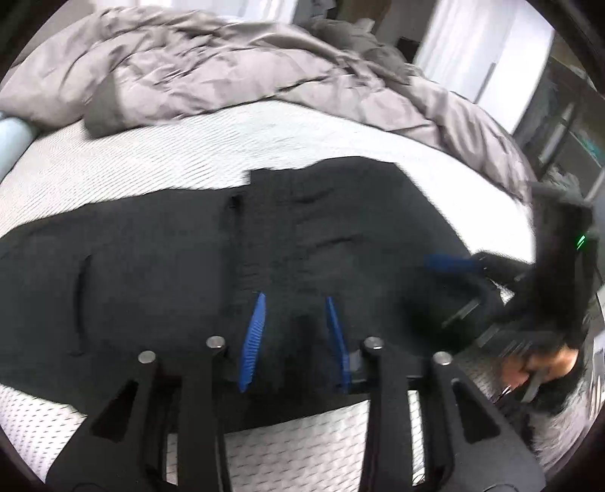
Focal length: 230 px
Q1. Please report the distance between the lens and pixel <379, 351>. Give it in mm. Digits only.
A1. 76

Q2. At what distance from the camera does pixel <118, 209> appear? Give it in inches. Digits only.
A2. 7.8

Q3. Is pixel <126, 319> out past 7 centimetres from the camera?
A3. Yes.

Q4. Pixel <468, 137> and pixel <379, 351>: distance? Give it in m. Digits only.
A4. 0.869

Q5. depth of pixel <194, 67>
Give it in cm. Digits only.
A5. 36.5

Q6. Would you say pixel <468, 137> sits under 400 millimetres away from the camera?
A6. No.

